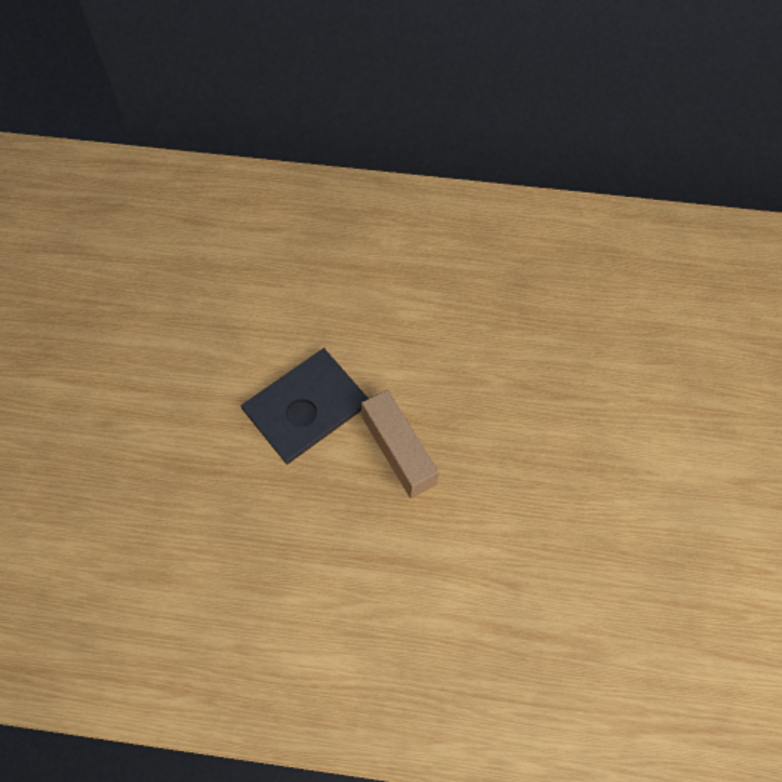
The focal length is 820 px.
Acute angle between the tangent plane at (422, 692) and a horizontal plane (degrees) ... 0 deg
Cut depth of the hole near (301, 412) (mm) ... 7 mm
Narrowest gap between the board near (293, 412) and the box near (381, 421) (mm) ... 5 mm
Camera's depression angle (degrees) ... 65 deg
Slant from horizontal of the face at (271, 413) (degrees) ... 0 deg
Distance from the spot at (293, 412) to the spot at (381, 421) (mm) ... 80 mm
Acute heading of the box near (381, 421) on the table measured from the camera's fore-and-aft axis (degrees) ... 32 deg
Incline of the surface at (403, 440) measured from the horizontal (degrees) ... 0 deg
